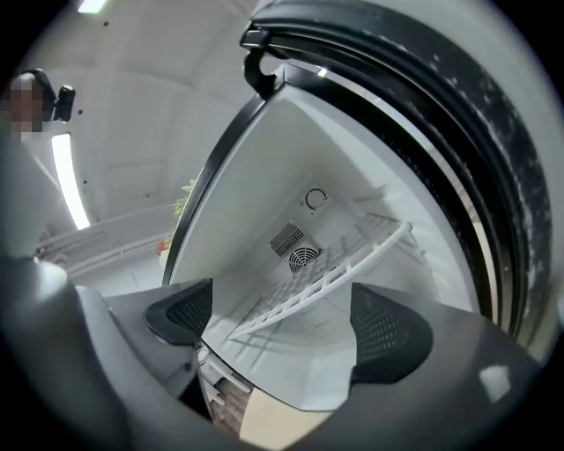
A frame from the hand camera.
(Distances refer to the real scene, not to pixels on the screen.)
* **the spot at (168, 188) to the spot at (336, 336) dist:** 387.5 cm
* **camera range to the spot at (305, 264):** 31.4 cm
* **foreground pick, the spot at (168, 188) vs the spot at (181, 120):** the spot at (181, 120)
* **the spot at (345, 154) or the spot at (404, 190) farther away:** the spot at (345, 154)
